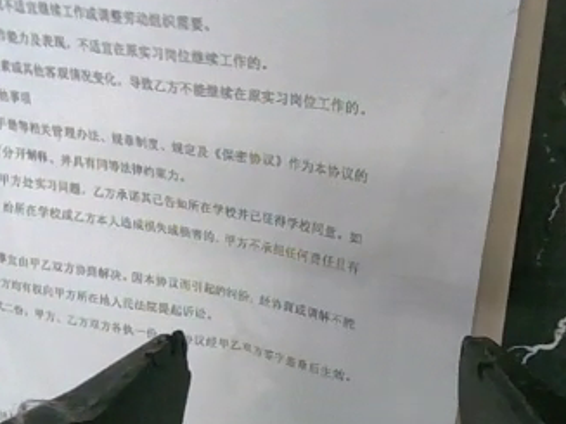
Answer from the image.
pixel (x=132, y=208) distance to camera (cm): 21.8
pixel (x=360, y=265) z-depth (cm): 20.1
measured depth of pixel (x=61, y=11) (cm): 20.6
depth reading for pixel (x=302, y=115) (cm): 19.4
distance between pixel (x=480, y=189) and pixel (x=340, y=71) (cm): 4.5
